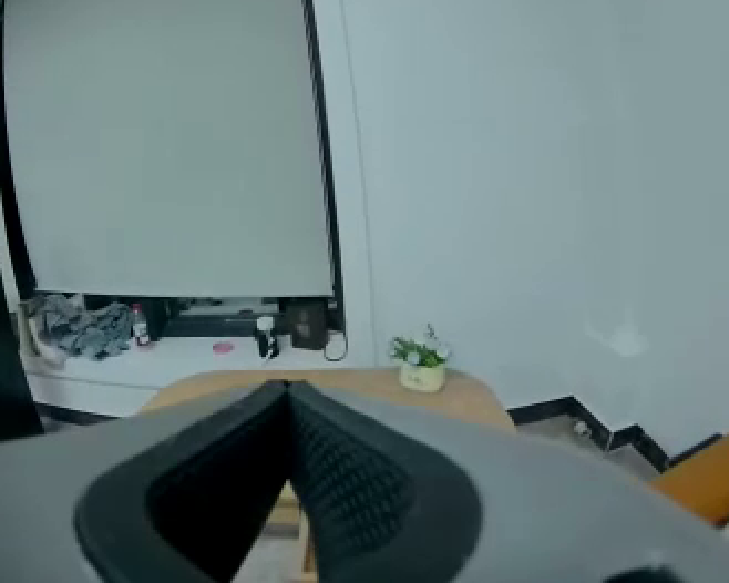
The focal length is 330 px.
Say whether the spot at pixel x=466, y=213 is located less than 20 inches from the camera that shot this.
no
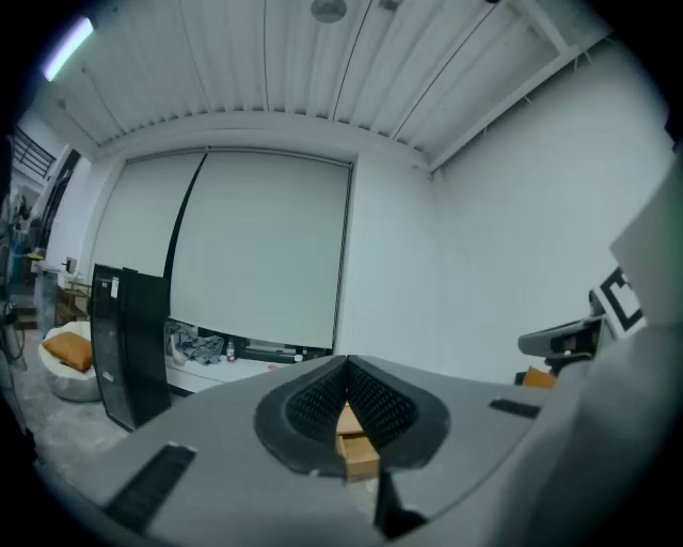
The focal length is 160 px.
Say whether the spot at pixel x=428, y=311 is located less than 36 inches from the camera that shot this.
no
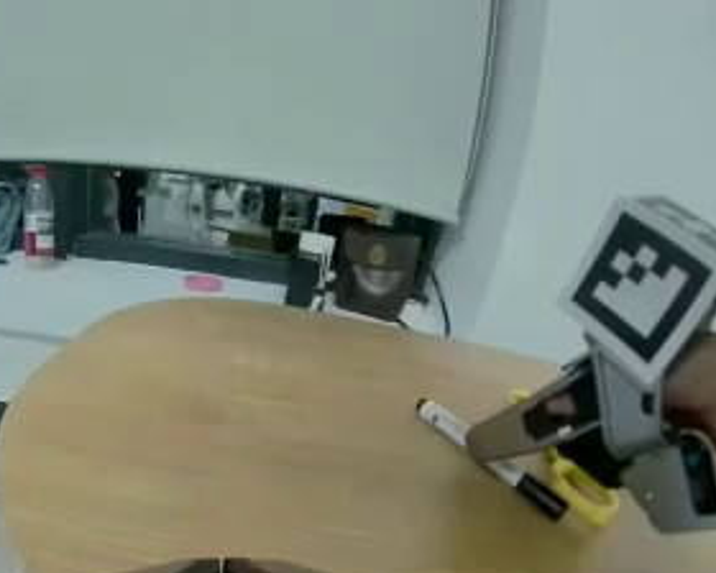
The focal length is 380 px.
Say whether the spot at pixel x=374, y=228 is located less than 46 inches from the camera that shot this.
yes
